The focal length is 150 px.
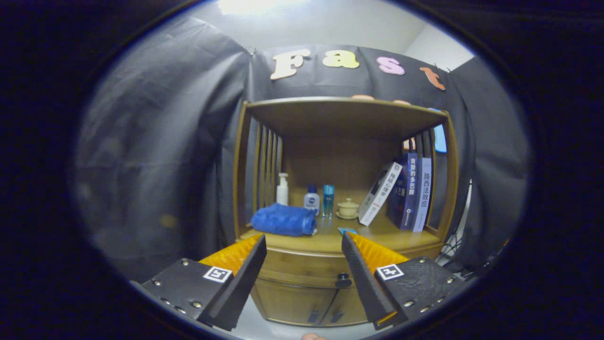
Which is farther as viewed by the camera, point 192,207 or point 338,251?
point 192,207

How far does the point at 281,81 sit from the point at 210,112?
18.55 inches

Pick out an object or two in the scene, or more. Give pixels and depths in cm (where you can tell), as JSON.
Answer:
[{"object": "wooden countertop", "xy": [391, 236], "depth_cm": 35.7}, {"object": "closed wooden drawer", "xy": [302, 270], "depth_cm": 28.7}, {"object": "wooden cabinet", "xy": [302, 302]}]

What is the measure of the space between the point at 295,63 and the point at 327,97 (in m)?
0.795

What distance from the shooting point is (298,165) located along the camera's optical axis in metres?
0.660

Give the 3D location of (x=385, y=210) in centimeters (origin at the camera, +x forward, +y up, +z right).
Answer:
(58.0, -16.8, 33.8)

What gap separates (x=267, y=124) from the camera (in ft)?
1.597

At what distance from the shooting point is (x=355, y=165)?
624 mm

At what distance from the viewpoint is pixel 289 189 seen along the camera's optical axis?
66.3cm

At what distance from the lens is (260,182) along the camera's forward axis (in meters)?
0.452

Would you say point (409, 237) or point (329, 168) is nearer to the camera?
point (409, 237)

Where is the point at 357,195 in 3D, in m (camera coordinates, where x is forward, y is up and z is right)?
(0.620, -0.094, 0.216)

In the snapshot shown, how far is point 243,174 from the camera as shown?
1.164 feet

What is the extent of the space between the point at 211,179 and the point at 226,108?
0.435 metres

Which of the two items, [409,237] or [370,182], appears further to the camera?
[370,182]

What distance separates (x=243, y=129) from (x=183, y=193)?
408 mm

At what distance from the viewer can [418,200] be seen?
13.87 inches

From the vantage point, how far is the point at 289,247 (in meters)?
0.311
